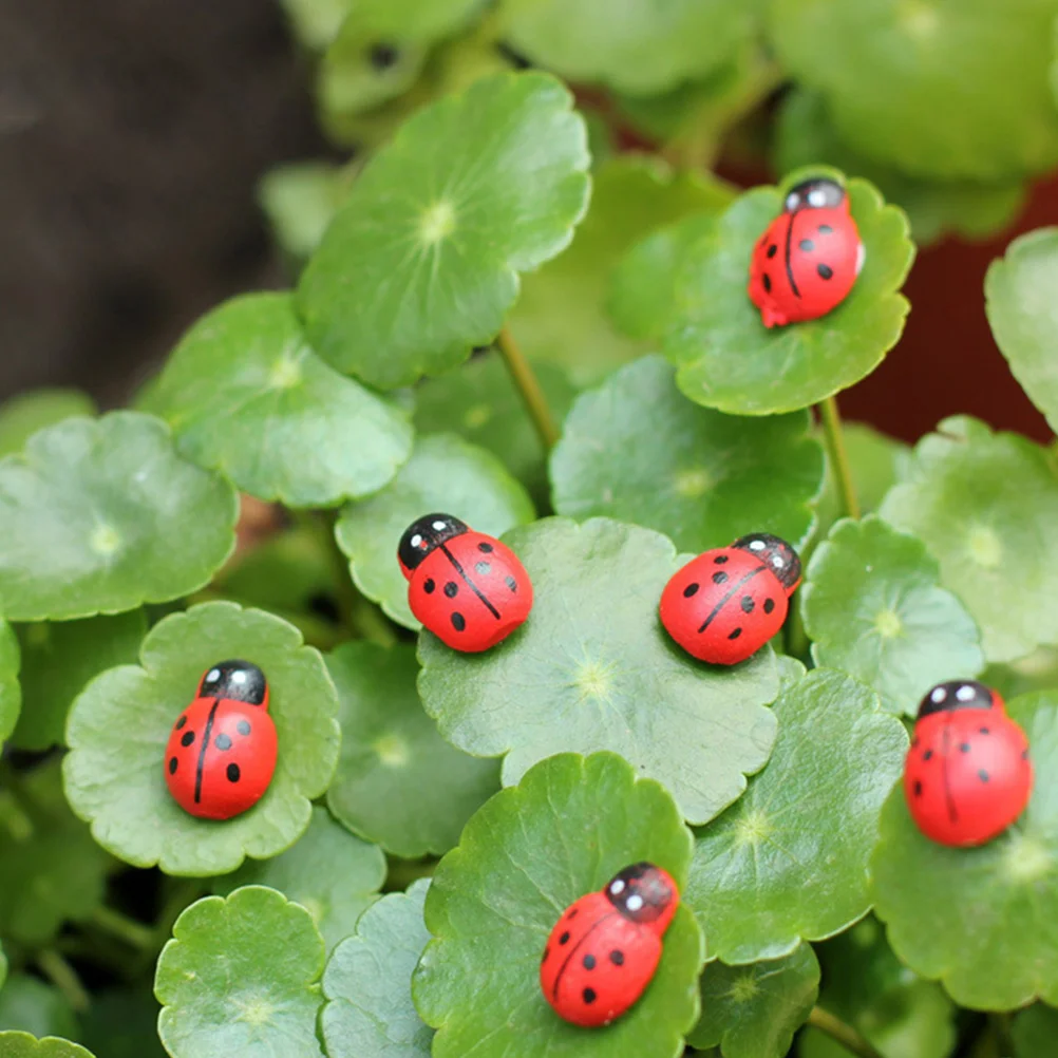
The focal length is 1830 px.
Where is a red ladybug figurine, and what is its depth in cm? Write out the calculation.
Pixel: (607, 946)
Endpoints: (561, 1016), (660, 870)
Size in pixels = √((660 − 561)² + (1016 − 870)²) = 176 px
Physical size ≈ 1.2 cm
Distance = focal length × physical size / size in pixels = 1830 × 1.2 / 176 = 12.5 cm
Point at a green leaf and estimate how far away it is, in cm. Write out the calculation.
Pixel: (603, 674)
Endpoints: (426, 633), (771, 740)
Size in pixels = √((771 − 426)² + (740 − 633)²) = 361 px
Physical size ≈ 2.9 cm
Distance = focal length × physical size / size in pixels = 1830 × 2.9 / 361 = 14.7 cm
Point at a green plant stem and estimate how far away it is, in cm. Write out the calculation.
Pixel: (838, 456)
Endpoints: (827, 398), (852, 517)
Size in pixels = √((852 − 827)² + (517 − 398)²) = 122 px
Physical size ≈ 1.1 cm
Distance = focal length × physical size / size in pixels = 1830 × 1.1 / 122 = 16.5 cm
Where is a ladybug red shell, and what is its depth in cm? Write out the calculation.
Pixel: (222, 744)
Endpoints: (203, 817), (243, 662)
Size in pixels = √((243 − 203)² + (817 − 662)²) = 160 px
Physical size ≈ 1.3 cm
Distance = focal length × physical size / size in pixels = 1830 × 1.3 / 160 = 14.9 cm
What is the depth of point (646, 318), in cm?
19.1
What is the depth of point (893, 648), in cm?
15.6
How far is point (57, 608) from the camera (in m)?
0.158
